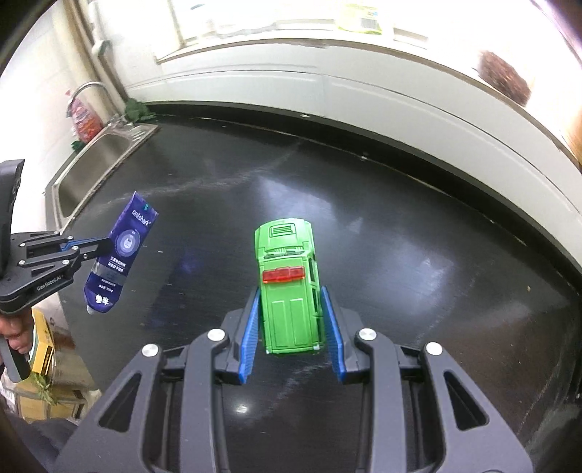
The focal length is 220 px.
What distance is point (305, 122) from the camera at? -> 31.9 centimeters
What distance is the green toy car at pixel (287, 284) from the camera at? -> 10.5 centimeters
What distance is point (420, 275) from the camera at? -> 21.5 centimeters
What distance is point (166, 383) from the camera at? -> 5.7 centimeters
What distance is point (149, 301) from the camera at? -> 23.0 centimeters
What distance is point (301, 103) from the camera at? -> 30.8 centimeters
